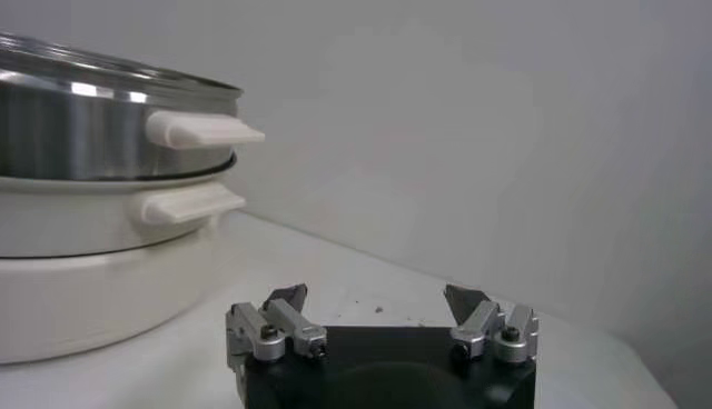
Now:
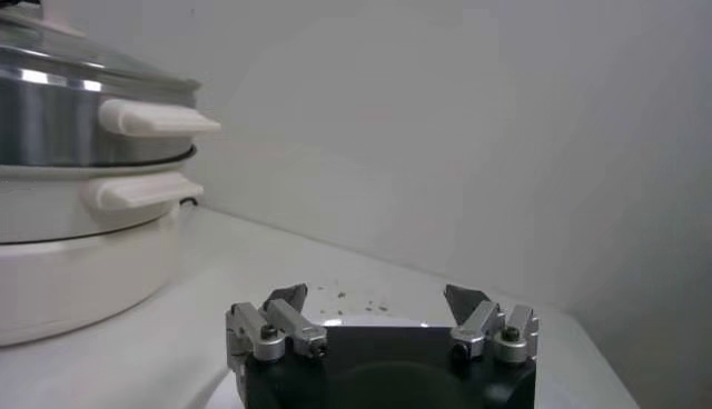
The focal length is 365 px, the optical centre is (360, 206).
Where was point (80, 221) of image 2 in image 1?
[124, 235]
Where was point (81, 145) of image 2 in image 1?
[127, 158]
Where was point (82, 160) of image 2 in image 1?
[128, 173]
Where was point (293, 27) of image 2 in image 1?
[331, 29]
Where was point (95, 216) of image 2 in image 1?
[138, 229]
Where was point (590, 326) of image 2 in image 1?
[644, 349]
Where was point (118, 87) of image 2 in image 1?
[163, 98]
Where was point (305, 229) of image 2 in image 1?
[339, 236]
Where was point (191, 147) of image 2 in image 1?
[232, 155]
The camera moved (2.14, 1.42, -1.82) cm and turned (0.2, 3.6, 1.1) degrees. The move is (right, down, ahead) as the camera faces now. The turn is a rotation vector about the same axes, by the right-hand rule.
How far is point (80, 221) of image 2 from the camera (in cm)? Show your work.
Same point in image 1: (124, 235)
Lens distortion: small
With the camera's turn undone = (124, 235) rotated by (-0.2, -3.6, -1.1) degrees = (91, 243)
Parallax in y = 243 − 221 = 22 px
Pixels from centre = 243 − 206 = 37 px
Depth = (focal length × move down − pixels from centre × move ahead) / parallax = (365 × 1.42 − 37 × (-1.82)) / 22 = (518.3 − (-67.34)) / 22 = 585.64 / 22 = 26.6 cm
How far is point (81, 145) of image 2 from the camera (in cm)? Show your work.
Same point in image 1: (127, 158)
Lens distortion: small
With the camera's turn undone = (127, 158) rotated by (-0.2, -3.6, -1.1) degrees = (93, 162)
Parallax in y = 162 − 145 = 17 px
Pixels from centre = 162 − 206 = -44 px
Depth = (focal length × move down − pixels from centre × move ahead) / parallax = (365 × 1.42 − (-44) × (-1.82)) / 17 = (518.3 − 80.08) / 17 = 438.22 / 17 = 25.8 cm
